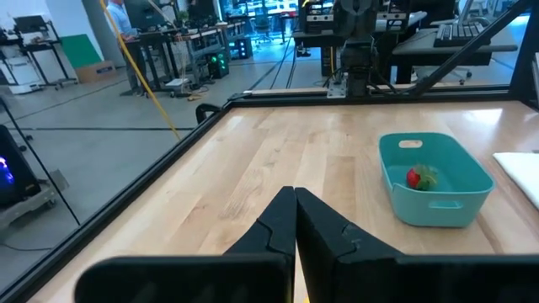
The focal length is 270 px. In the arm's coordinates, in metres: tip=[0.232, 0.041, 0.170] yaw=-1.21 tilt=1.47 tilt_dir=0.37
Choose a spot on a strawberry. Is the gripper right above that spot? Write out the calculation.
Strawberry: at (419, 175)
Where the gripper would land: below the image
Error right in the image ~ 0.180 m
Error up in the image ~ 0.238 m
Image right, in the arm's axes = (cos(yaw), sin(yaw)) = (cos(-1.21), sin(-1.21)) = (0.353, -0.936)
Image up, in the arm's axes = (-sin(yaw), cos(yaw)) = (0.936, 0.353)
Move = error right * image right + error up * image up = 0.180 * (0.353, -0.936) + 0.238 * (0.936, 0.353) = (0.286, -0.084) m
Target = tip + move = (0.232, 0.041) + (0.286, -0.084) = (0.518, -0.043) m
Length of the move = sqrt(0.286**2 + (-0.084)**2) = 0.298 m
Lined up (within 0.02 m)? 0.298 >= 0.02, so no
